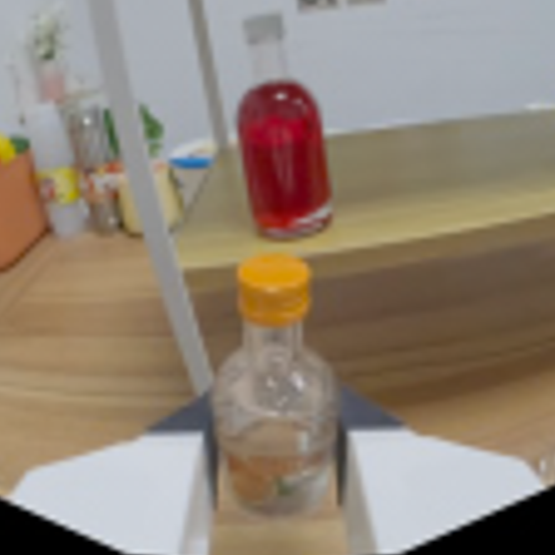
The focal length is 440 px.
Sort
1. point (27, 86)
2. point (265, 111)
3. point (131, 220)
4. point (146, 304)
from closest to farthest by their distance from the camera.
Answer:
1. point (265, 111)
2. point (146, 304)
3. point (131, 220)
4. point (27, 86)

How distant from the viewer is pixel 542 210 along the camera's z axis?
175 mm

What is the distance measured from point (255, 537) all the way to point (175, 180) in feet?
1.564

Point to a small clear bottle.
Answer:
[275, 413]

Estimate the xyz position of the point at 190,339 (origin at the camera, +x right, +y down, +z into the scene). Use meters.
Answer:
(-0.041, 0.031, 0.206)

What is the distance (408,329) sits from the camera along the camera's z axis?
0.366 m

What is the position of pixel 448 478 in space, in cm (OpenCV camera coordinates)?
(3.4, 4.2, 7.5)

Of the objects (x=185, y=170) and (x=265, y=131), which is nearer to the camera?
(x=265, y=131)

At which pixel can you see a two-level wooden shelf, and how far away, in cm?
[453,190], 21.2 cm

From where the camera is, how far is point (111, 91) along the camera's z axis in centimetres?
14.3

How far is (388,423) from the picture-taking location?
4.11 inches

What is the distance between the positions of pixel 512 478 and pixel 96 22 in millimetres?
184

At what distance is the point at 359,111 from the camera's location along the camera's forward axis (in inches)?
74.79

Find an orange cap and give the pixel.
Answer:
(275, 284)

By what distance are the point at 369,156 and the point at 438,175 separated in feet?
0.213

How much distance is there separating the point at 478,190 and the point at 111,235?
566mm

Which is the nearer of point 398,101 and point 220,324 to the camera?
point 220,324

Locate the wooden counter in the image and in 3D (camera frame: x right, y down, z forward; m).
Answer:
(32, 354), at (-0.250, 0.093, 0.396)

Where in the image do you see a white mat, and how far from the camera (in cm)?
(106,498), 7.1 cm

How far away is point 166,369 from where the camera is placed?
0.367 meters

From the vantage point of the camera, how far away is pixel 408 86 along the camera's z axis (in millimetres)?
1829

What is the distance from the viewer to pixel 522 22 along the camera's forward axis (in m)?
1.628
